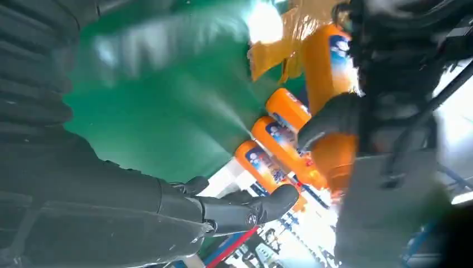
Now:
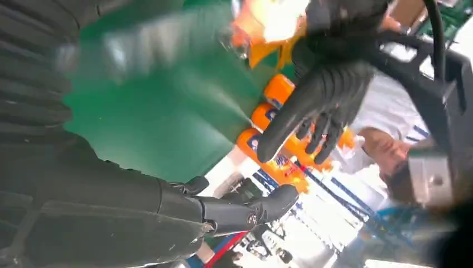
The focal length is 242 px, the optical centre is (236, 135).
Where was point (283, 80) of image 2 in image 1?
[286, 95]
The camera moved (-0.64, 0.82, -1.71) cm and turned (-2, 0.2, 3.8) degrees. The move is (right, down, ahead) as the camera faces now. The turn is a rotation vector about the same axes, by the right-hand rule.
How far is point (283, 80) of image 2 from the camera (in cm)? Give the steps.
In image 1: (286, 95)
Lens distortion: small
Corrected for the turn = (286, 95) rotated by (2, -0.2, -3.8) degrees = (282, 83)
Shift in y = 83 - 80 = 3 px, too small to triangulate
Estimated depth ≈ 62.7 cm
